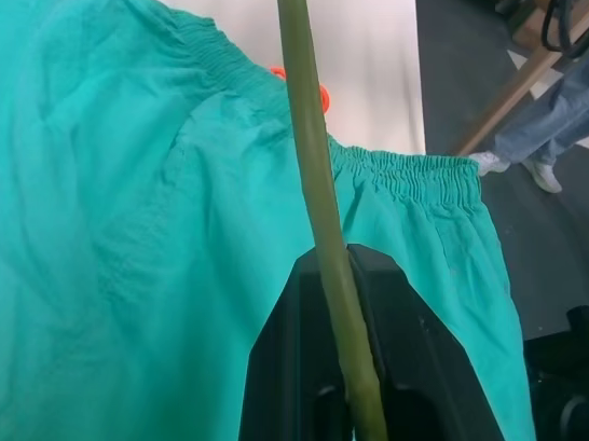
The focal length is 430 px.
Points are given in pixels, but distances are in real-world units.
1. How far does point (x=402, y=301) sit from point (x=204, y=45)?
My estimate is 22.9 centimeters.
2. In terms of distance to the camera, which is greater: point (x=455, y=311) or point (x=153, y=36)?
It's point (x=153, y=36).
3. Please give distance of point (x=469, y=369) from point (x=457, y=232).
Somewhere around 19.1 centimeters.
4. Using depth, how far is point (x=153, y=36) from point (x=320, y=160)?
approx 22.1 centimeters
